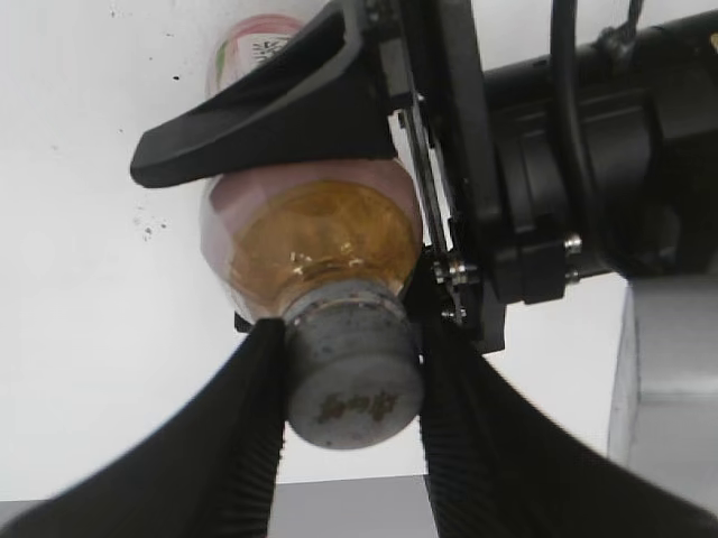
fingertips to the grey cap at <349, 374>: 0.5 in.
